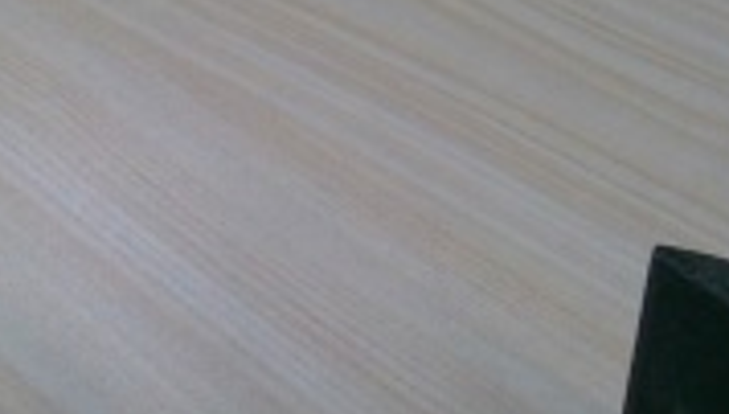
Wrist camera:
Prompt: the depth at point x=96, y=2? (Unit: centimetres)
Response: Looks like 22 cm.

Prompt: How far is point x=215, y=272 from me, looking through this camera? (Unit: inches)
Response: 7 in or so.

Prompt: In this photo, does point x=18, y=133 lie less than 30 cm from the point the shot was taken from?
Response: Yes.

